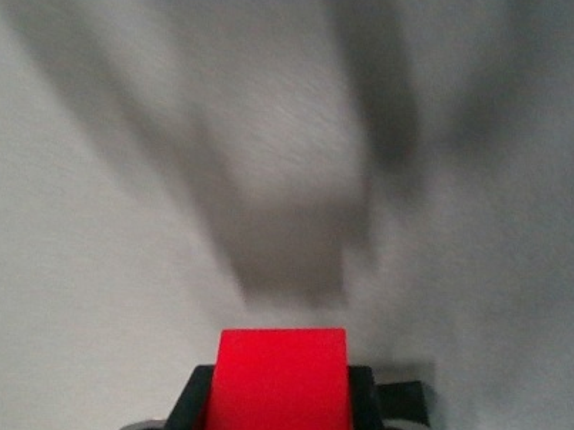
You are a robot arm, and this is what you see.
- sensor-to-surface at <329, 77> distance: 13 centimetres.
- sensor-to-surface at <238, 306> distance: 18 centimetres.
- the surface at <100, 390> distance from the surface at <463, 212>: 15 centimetres.
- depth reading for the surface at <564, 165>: 15 centimetres.
